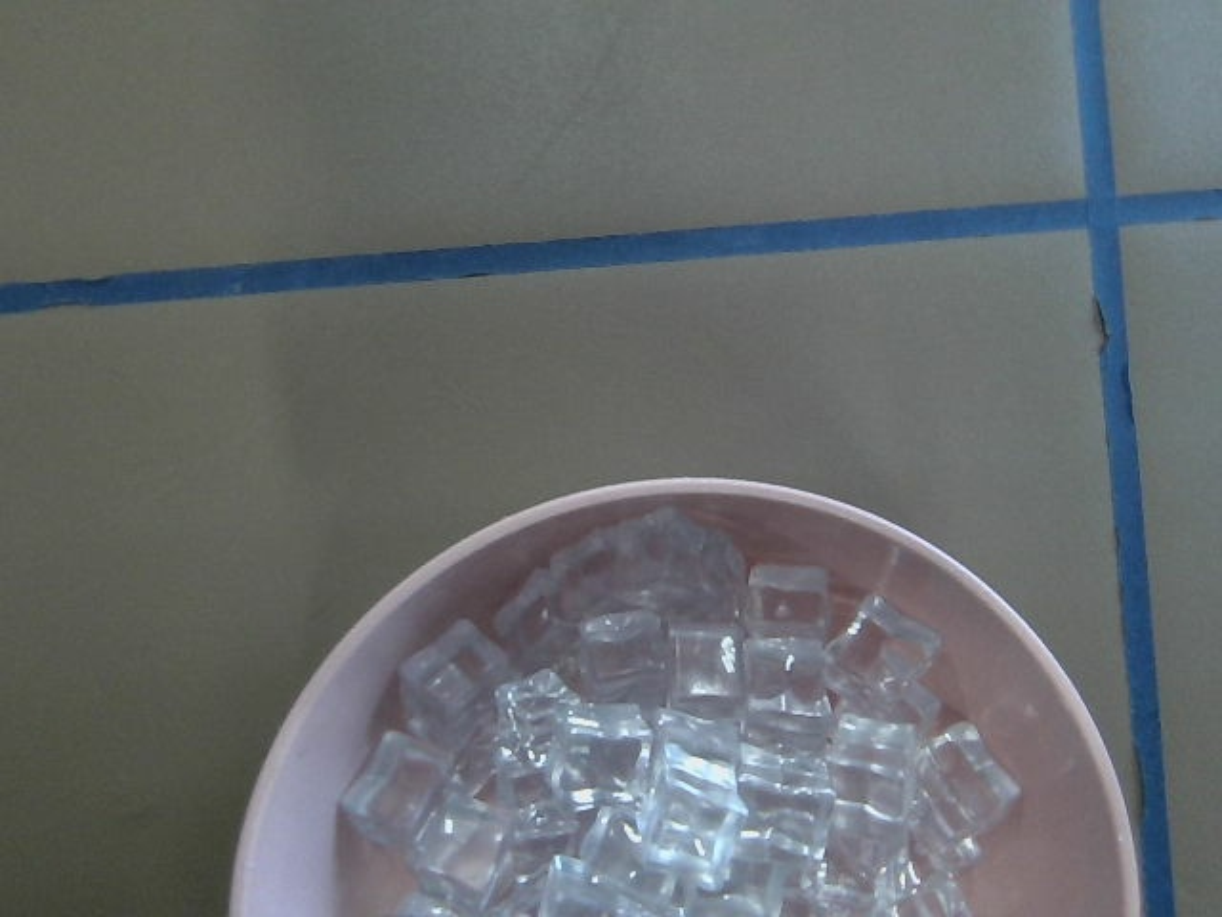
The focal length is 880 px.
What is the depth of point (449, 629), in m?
0.247
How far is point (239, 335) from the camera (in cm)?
29.1
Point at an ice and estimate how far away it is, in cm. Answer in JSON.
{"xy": [388, 801], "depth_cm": 23.8}
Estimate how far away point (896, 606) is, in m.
0.242
